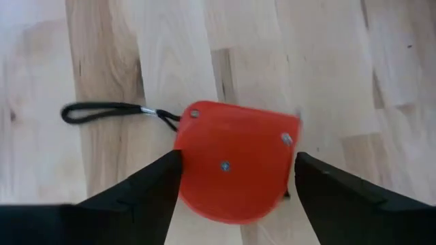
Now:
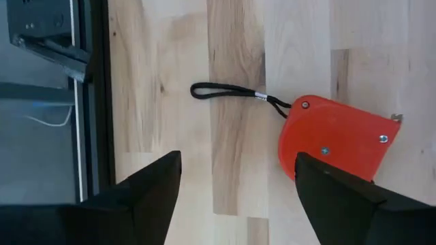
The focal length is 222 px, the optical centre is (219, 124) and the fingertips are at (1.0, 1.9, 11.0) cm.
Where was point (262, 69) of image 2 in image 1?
[139, 79]
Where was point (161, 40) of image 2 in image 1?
[9, 55]
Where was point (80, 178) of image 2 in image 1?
out of view
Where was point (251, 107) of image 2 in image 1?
[131, 124]
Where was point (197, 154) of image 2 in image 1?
[67, 198]
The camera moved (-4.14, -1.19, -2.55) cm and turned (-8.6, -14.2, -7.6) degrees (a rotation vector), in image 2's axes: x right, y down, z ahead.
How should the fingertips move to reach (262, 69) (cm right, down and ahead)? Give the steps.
Same point in image 1: (139, 79)
Lens distortion: small
With the camera's turn undone = (139, 79) rotated by (8.6, 14.2, 7.6) degrees = (204, 40)
Disparity in x = 204 - 262 = -58 px
Pixels from centre = 204 - 219 = -15 px
Depth = (focal length · move right - pixels from centre · move ahead) / disparity = (222 · (-4.14) - (-15) · (-2.55)) / (-58) = (-919.08 - 38.25) / (-58) = -957.33 / (-58) = 16.5 cm
Right of the camera = (x - centre x) · depth / focal length = (262 - 219) · 16.5 / 222 = 3.2 cm
Down from the camera = (y - centre y) · depth / focal length = (69 - 124) · 16.5 / 222 = -4.1 cm
Offset = (right, down, depth) - fingertips = (3.2, -4.1, 16.5) - (1.0, 1.9, 11.0) = (2.2, -6.0, 5.5) cm
Between the fingers? no
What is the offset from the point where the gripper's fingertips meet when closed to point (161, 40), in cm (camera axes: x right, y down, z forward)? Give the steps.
Same point in image 1: (9, 55)
Lens distortion: small
With the camera's turn undone = (9, 55) rotated by (8.6, 14.2, 7.6) degrees = (97, 11)
Disparity in x = 97 - 161 = -64 px
Pixels from centre = 97 - 219 = -122 px
Depth = (focal length · move right - pixels from centre · move ahead) / disparity = (222 · (-4.14) - (-122) · (-2.55)) / (-64) = (-919.08 - 311.1) / (-64) = -1230.18 / (-64) = 19.2 cm
Right of the camera = (x - centre x) · depth / focal length = (161 - 219) · 19.2 / 222 = -5.0 cm
Down from the camera = (y - centre y) · depth / focal length = (40 - 124) · 19.2 / 222 = -7.3 cm
Offset = (right, down, depth) - fingertips = (-5.0, -7.3, 19.2) - (1.0, 1.9, 11.0) = (-6.0, -9.2, 8.2) cm
Between the fingers? no
